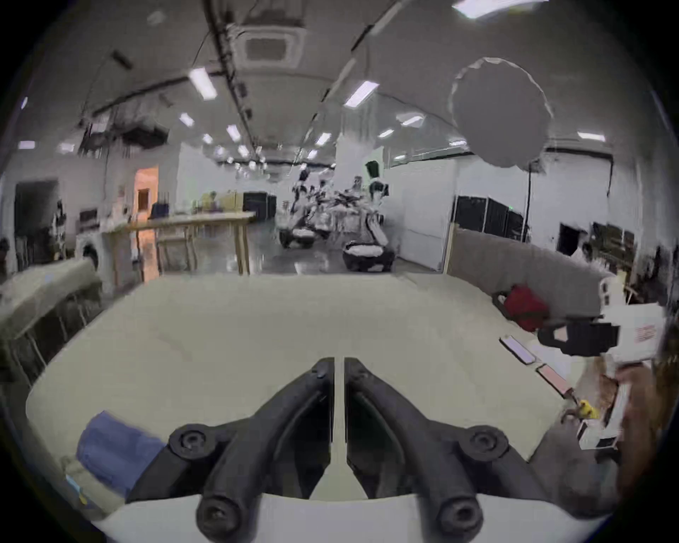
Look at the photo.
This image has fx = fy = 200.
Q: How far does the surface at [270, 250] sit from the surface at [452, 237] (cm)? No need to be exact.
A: 325 centimeters
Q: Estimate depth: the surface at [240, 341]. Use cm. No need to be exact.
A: 52 centimeters
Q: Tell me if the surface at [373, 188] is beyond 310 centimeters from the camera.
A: No
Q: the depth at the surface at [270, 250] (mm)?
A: 3723 millimeters
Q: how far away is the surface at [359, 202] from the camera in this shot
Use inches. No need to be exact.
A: 94 inches
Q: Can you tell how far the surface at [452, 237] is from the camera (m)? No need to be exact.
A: 1.29 meters
